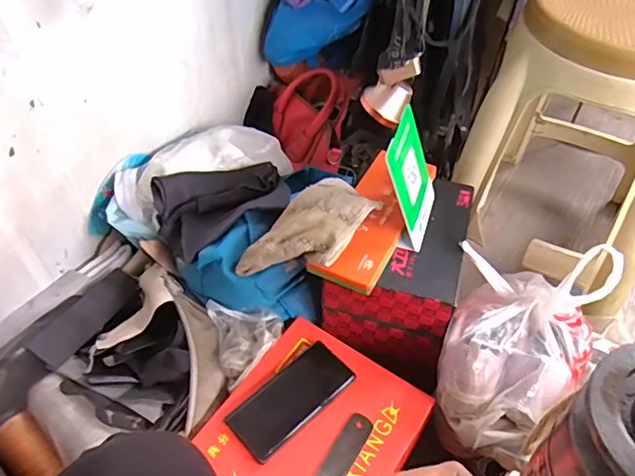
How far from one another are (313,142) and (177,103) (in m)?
0.24

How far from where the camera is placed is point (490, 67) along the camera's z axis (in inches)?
33.25

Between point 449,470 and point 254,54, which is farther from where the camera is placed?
point 254,54

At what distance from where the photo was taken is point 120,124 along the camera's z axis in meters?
0.79

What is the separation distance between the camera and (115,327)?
728mm

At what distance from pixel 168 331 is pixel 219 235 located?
14.4cm

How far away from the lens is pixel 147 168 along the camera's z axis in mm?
787

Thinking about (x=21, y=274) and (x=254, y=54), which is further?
(x=254, y=54)

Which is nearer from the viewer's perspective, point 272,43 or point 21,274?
point 21,274

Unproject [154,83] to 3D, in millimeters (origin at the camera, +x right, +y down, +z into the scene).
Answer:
(-249, -236, 810)

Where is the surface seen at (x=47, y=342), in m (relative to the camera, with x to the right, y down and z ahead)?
(-0.345, 0.133, 0.677)

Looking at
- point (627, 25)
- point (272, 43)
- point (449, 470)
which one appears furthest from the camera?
point (272, 43)

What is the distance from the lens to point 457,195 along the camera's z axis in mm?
753

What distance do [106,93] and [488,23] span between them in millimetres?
563

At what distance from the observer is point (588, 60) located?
64.7 cm

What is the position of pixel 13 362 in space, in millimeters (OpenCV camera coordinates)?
(-378, 154, 659)

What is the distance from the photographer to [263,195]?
75.3cm

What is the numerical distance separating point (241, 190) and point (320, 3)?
0.33 metres

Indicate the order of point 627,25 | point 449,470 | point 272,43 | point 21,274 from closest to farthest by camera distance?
point 449,470 → point 627,25 → point 21,274 → point 272,43

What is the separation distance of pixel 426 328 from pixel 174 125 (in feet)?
1.71

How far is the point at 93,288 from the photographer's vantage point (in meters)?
0.77

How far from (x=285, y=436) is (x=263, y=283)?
0.19 m

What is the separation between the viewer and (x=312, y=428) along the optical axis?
0.65 m
